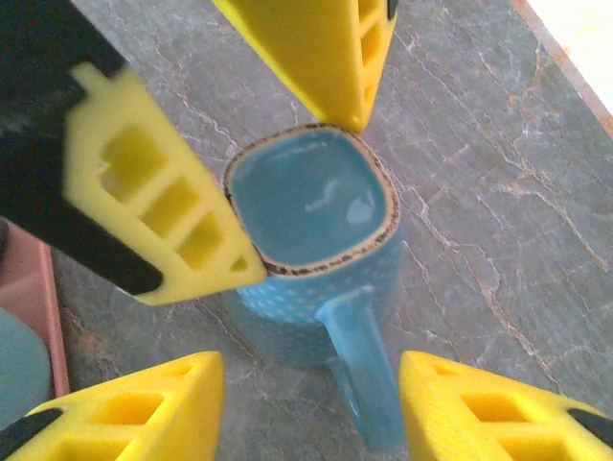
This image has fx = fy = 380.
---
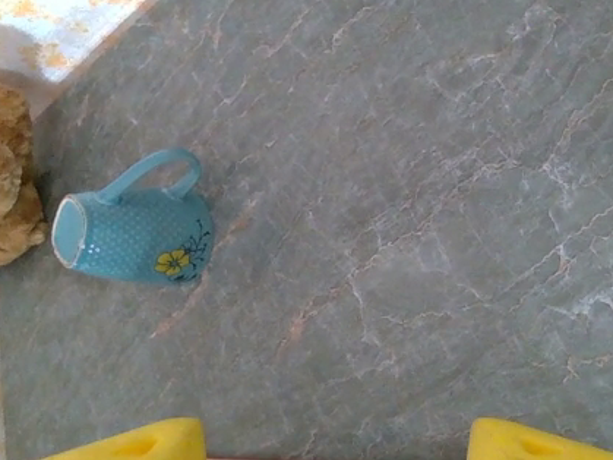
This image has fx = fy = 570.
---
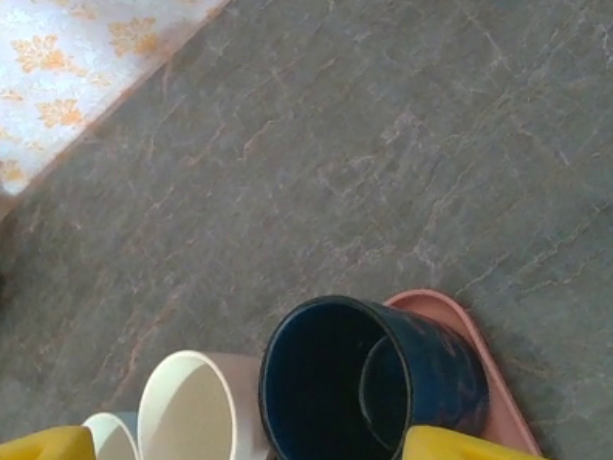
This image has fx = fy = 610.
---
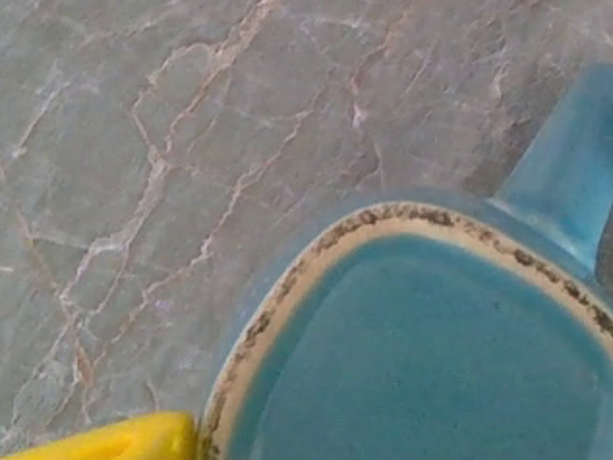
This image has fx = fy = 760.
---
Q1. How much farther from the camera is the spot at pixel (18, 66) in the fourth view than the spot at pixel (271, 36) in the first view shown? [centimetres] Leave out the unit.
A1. 10.4

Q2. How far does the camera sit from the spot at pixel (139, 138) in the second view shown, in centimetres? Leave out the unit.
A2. 57.0

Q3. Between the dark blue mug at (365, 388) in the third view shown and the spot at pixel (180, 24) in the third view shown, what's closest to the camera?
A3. dark blue mug at (365, 388) in the third view shown

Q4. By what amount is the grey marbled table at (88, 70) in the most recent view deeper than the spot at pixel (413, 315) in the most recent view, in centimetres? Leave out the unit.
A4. 12.1

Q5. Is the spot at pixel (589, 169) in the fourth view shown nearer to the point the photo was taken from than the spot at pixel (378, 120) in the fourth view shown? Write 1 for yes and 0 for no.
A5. 1

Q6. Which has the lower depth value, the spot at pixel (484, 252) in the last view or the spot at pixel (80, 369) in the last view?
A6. spot at pixel (484, 252) in the last view

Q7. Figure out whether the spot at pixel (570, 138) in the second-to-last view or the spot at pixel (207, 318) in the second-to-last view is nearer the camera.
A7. spot at pixel (570, 138) in the second-to-last view

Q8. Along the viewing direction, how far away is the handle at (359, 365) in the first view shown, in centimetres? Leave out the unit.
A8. 11.6

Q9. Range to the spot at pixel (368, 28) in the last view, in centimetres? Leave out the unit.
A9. 20.7

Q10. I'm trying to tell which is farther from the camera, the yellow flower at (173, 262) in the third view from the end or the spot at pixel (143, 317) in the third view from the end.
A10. spot at pixel (143, 317) in the third view from the end

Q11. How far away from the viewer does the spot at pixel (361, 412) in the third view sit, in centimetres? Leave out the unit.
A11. 35.0

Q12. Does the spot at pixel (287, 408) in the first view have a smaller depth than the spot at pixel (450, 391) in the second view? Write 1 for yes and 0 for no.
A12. 1

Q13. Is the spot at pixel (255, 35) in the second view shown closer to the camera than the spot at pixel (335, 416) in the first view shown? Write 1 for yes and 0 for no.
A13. 0

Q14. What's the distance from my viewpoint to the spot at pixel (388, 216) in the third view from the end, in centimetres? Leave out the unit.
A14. 36.4

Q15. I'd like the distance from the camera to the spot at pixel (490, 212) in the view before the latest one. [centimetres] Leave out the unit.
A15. 34.5

